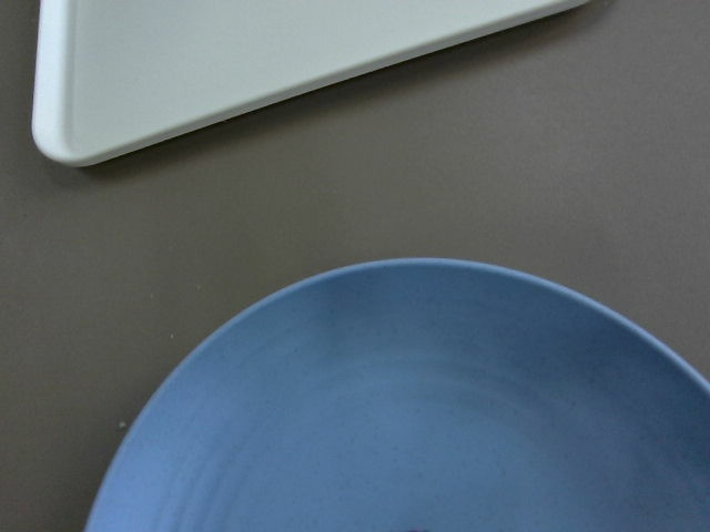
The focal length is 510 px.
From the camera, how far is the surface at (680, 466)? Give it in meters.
Estimated at 0.154 m.
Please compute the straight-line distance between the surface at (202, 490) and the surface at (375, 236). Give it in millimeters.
The distance is about 118 mm.
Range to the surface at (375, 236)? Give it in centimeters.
21.7 cm.
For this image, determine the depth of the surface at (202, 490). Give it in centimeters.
Maybe 18.6 cm.
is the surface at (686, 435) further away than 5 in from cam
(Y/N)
Y
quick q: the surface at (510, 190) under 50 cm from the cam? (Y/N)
Y
